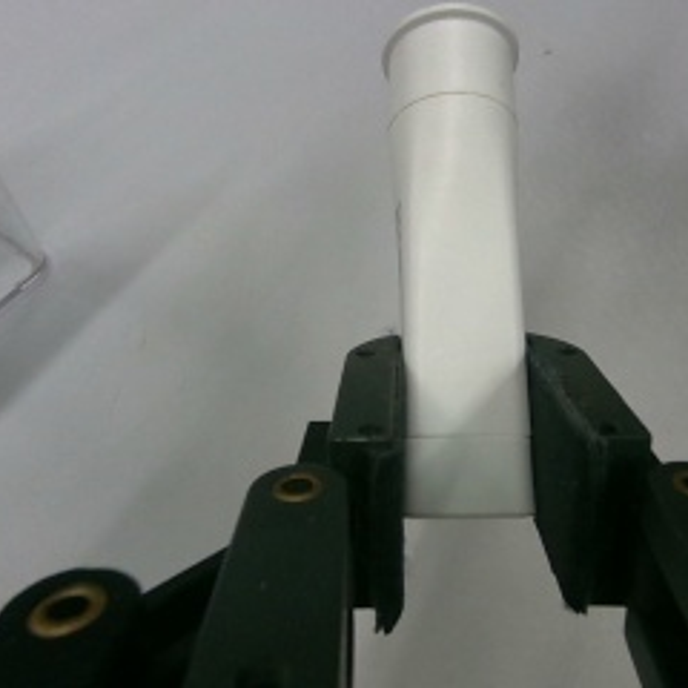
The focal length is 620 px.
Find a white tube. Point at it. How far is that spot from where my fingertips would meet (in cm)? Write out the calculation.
Where the fingertips would meet: pixel (463, 385), depth: about 11.4 cm
White tube: pixel (448, 53), depth: about 9.3 cm
Forward = object depth - fingertip depth = 9.3 - 11.4 = -2.1 cm
Right of the fingertips: about -0.4 cm
Down from the fingertips: about -5.1 cm
Straight-line distance = sqrt(forward^2 + right^2 + down^2) = sqrt((-2.1)^2 + (-0.4)^2 + (-5.1)^2) = 5.5 cm
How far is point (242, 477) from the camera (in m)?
0.158
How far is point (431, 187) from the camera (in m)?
0.088
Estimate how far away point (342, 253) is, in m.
0.200
